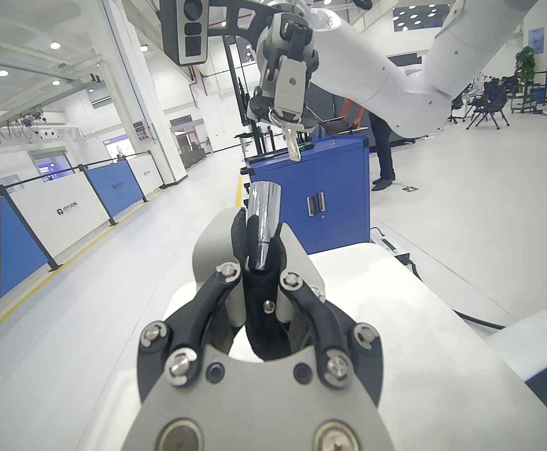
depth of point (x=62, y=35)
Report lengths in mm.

Depth: 3267 millimeters.

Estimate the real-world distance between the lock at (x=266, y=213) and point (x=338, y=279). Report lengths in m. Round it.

They're about 0.43 meters apart.

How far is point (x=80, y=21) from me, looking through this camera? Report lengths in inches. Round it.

It's roughly 128 inches from the lens.

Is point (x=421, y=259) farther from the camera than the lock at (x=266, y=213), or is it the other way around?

Point (x=421, y=259) is farther.

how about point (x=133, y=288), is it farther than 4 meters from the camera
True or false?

false

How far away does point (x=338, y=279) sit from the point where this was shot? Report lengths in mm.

Maybe 484 millimeters.

